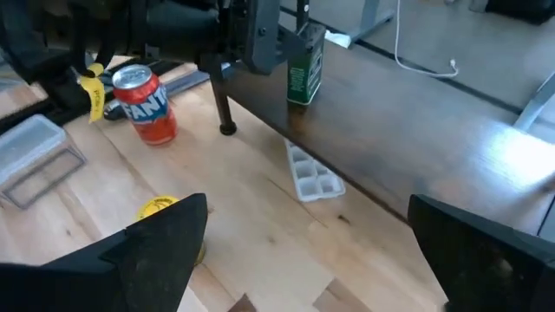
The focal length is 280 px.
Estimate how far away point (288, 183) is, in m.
0.434
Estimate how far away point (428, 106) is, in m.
0.370
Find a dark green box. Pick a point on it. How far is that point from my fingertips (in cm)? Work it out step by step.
Where the fingertips would meet: at (310, 205), depth ≈ 10.9 cm
Dark green box: at (305, 64), depth ≈ 32.7 cm
Forward = object depth − fingertip depth = 32.7 − 10.9 = 21.8 cm
Right of the fingertips ≈ 1.6 cm
Down from the fingertips ≈ -12.7 cm
Total distance = √(forward² + right² + down²) = √(21.8² + 1.6² + (-12.7)²) = 25.3 cm
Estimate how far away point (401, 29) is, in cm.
227.3
